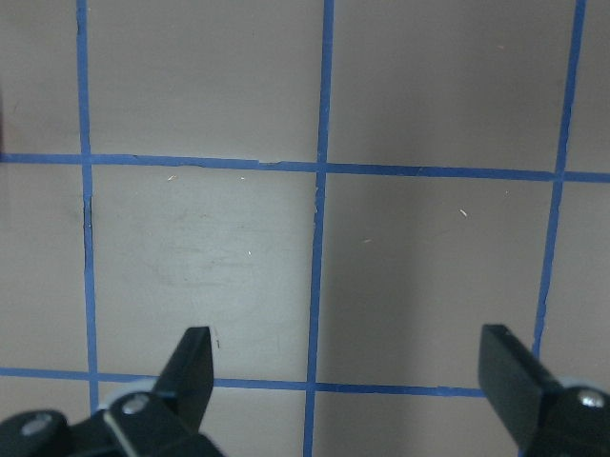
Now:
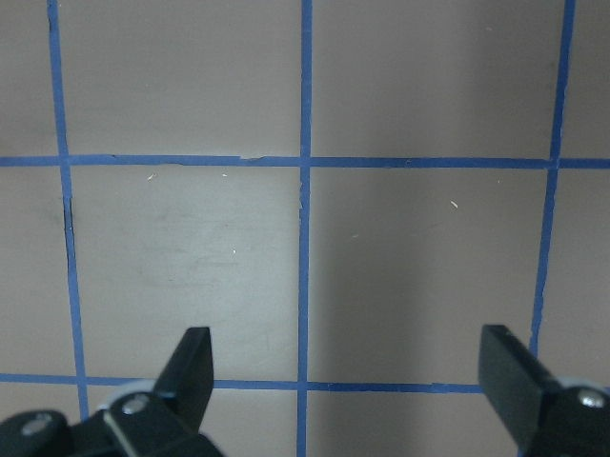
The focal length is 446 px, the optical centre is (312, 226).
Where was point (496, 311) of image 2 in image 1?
[500, 317]
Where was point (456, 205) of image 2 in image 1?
[465, 213]
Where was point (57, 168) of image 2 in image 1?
[79, 166]
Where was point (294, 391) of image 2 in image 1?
[303, 392]
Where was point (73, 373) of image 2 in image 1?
[86, 369]
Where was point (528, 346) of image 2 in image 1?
[530, 350]
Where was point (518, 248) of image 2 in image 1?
[523, 257]
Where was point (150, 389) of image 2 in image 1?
on the gripper
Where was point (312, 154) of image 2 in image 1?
[328, 160]
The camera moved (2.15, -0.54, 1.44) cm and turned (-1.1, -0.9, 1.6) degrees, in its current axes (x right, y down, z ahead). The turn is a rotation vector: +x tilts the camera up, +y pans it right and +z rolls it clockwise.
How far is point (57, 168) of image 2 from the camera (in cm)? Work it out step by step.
Same point in image 1: (79, 166)
Lens distortion: small
Corrected for the turn = (79, 166) rotated by (1.1, 0.9, -1.6) degrees = (86, 164)
Disparity in x = 86 − 57 = 29 px
Pixels from centre = 86 − 312 = -226 px
Depth = (focal length × move right − pixels from centre × move ahead) / disparity = (446 × 2.15 − (-226) × 1.44) / 29 = (958.9 − (-325.44)) / 29 = 1284.34 / 29 = 44.3 cm
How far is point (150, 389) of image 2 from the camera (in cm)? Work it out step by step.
Same point in image 1: it moves with the camera, so can't triangulate
Depth ≈ 10.9 cm
